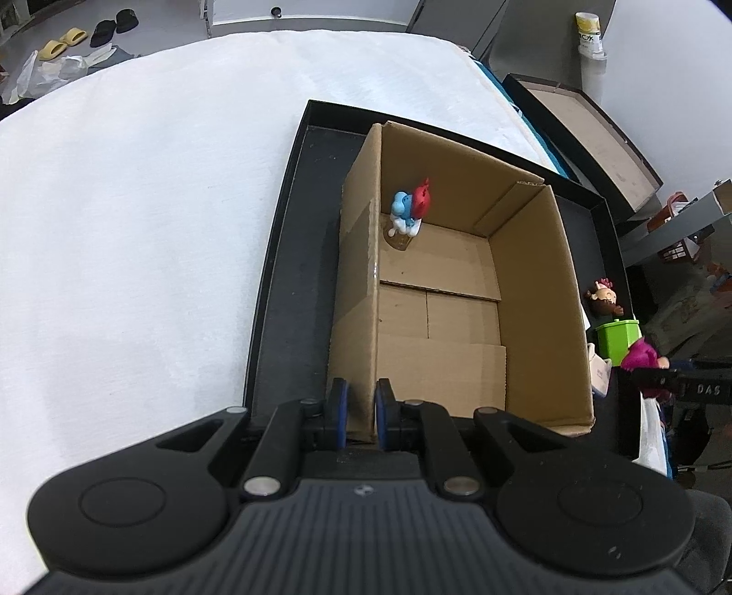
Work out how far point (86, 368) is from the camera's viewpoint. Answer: Looks like 19 cm.
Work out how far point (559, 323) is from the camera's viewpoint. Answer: Looks like 22 cm.
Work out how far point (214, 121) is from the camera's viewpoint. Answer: Looks like 30 cm.
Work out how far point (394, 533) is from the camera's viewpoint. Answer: Looks like 5 cm.
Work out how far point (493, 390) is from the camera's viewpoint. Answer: Looks like 26 cm.
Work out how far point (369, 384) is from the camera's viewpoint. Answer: Looks like 14 cm.
